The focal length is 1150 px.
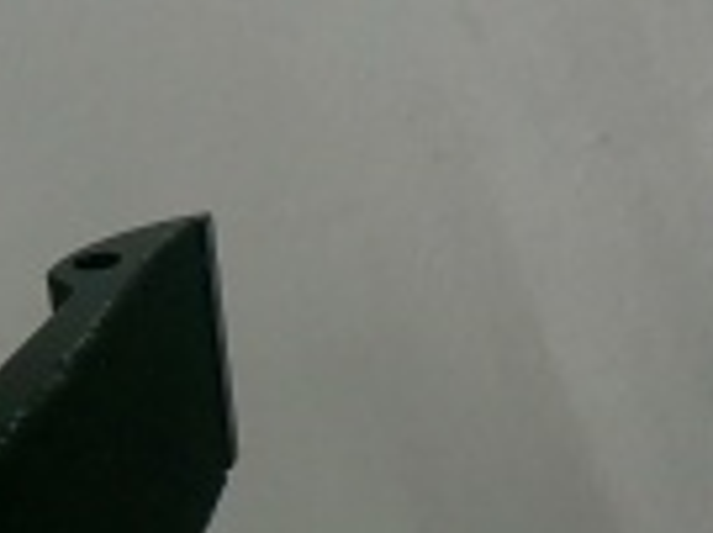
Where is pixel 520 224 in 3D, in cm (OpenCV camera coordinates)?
(2.7, -0.7, 18.6)

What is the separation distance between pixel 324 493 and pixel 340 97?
0.214 feet

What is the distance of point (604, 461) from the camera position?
0.173 metres

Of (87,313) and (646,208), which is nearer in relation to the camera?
(87,313)

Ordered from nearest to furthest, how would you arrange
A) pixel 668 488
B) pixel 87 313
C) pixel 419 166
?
pixel 87 313 < pixel 668 488 < pixel 419 166

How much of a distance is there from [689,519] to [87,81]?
0.406ft

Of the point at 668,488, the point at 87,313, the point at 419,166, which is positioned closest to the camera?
the point at 87,313

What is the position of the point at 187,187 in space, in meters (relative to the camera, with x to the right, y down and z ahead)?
(-0.027, -0.013, 0.197)

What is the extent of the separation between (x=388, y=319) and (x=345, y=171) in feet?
0.086

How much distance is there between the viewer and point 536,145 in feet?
0.618

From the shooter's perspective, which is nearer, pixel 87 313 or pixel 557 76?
pixel 87 313

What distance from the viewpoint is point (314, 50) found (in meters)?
0.200

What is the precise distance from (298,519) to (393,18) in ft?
0.278

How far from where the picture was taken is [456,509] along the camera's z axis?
0.578 feet

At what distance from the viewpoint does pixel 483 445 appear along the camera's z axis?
0.178 m

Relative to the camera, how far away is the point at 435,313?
0.184 meters

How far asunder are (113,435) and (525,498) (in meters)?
0.102

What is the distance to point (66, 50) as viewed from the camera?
0.682 feet

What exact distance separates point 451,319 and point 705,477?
1.82 inches

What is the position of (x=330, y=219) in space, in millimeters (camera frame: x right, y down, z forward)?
(-3, -8, 192)

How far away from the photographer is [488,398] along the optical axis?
0.588ft

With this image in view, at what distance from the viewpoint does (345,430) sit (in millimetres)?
182
